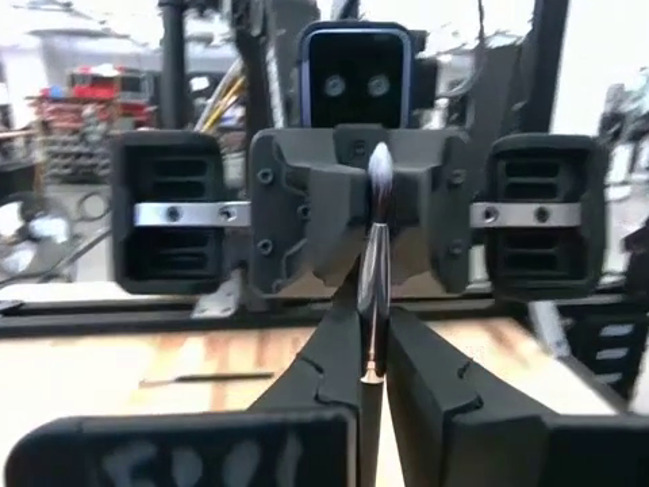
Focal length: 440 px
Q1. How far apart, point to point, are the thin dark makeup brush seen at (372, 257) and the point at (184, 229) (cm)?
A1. My estimate is 10.3 centimetres.

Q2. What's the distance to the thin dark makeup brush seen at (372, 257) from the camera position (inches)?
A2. About 3.8 inches.

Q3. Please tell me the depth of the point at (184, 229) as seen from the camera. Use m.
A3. 0.175 metres, roughly.

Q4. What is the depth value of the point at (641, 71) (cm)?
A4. Roughly 415.2 centimetres.

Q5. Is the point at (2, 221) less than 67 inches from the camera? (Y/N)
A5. N

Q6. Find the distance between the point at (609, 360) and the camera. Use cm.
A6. The camera is 65.0 centimetres from the point at (609, 360).

